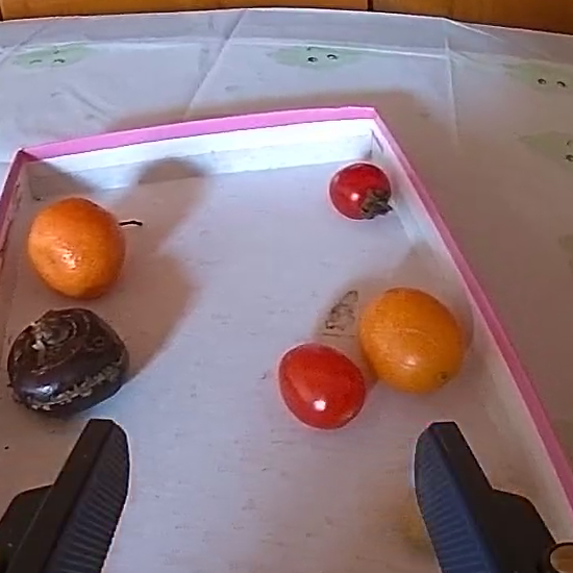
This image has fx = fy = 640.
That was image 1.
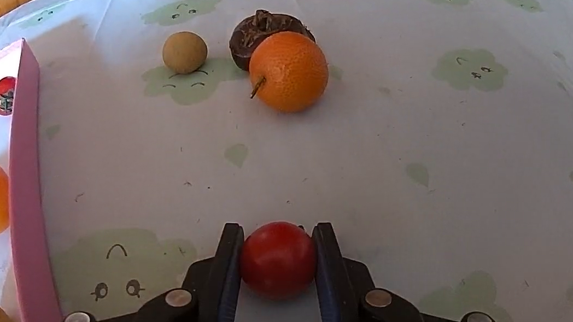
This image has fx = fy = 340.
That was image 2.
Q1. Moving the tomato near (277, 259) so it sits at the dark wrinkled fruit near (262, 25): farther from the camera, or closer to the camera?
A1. Farther

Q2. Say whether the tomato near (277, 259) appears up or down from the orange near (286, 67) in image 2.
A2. Down

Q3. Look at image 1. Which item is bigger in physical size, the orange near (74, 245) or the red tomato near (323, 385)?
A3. The orange

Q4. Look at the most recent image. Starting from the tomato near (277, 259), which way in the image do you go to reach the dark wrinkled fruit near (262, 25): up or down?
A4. Up

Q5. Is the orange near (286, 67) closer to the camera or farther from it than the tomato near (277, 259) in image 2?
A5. Farther

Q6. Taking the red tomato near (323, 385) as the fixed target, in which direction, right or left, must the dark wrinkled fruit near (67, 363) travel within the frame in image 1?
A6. Right

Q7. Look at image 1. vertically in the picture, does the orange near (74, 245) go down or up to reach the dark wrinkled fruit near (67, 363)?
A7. Down

